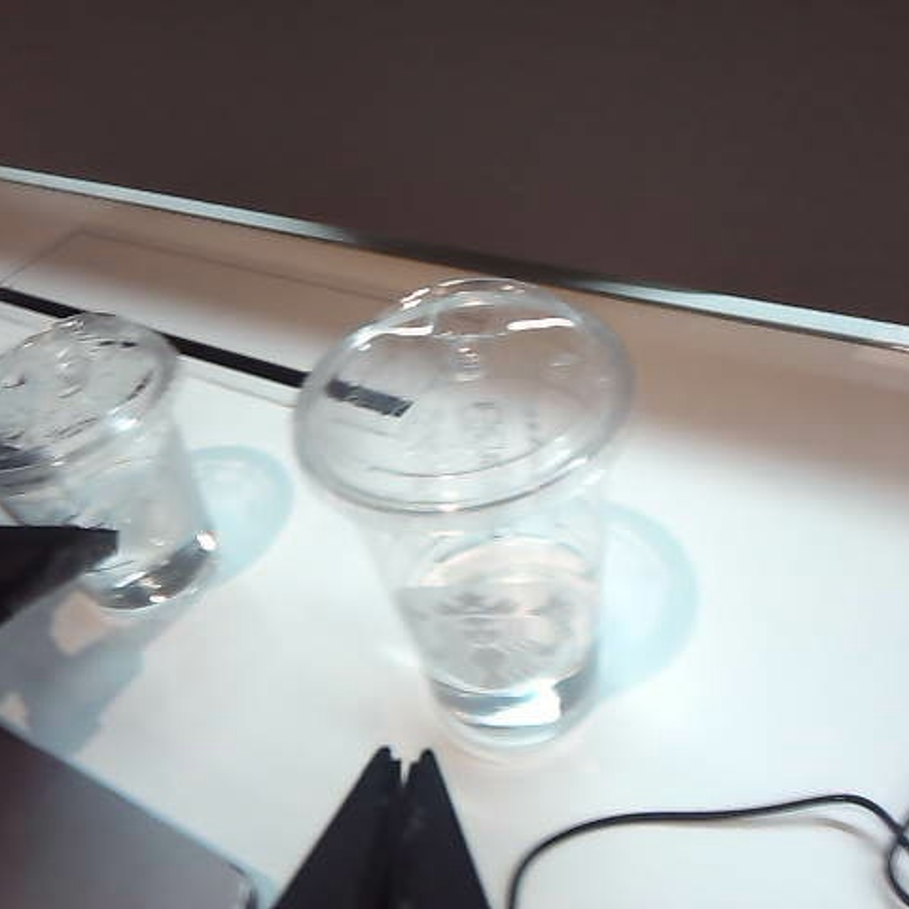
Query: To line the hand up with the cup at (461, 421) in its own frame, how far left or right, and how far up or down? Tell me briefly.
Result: It's 2mm left and 31mm down.
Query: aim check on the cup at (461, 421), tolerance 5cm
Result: yes
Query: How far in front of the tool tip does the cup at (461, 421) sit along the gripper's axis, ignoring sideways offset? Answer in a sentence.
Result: Along the tool axis, the cup at (461, 421) sits beyond the tool tip by 137mm.
